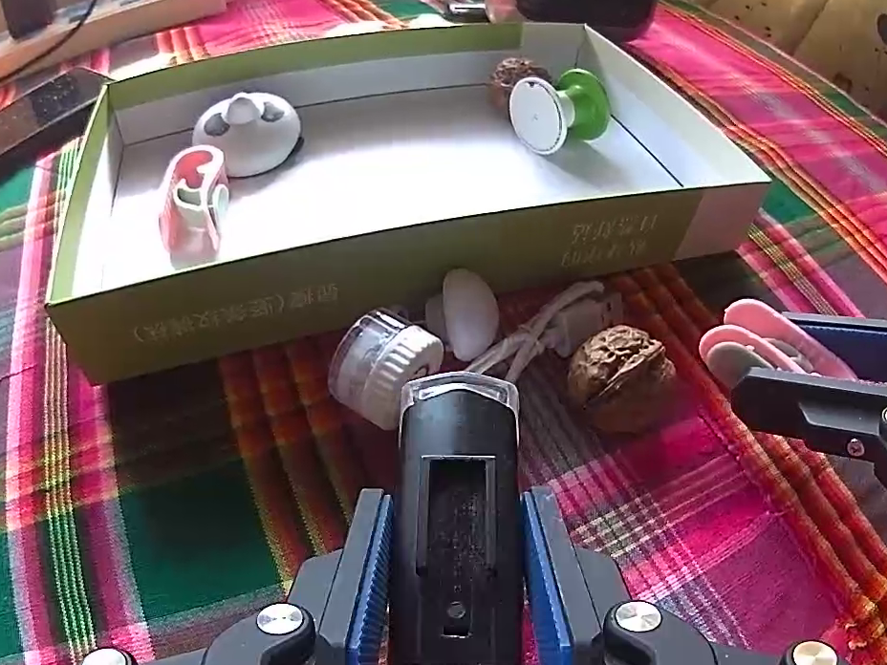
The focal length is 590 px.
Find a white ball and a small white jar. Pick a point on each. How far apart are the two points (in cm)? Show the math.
White ball: pixel (466, 297), depth ≈ 15.7 cm
Small white jar: pixel (381, 365), depth ≈ 13.7 cm
Offset in the image plane ≈ 2.7 cm
Depth offset = 15.7 - 13.7 = 2.0 cm
Distance = √(offset in the image plane² + depth offset²) = √(2.7² + 2.0²) = 3.4 cm
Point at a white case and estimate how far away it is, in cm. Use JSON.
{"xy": [250, 132], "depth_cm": 21.1}
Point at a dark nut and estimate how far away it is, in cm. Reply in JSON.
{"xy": [517, 73], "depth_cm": 23.9}
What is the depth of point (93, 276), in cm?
16.9
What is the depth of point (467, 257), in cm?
16.6
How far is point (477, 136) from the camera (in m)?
0.246
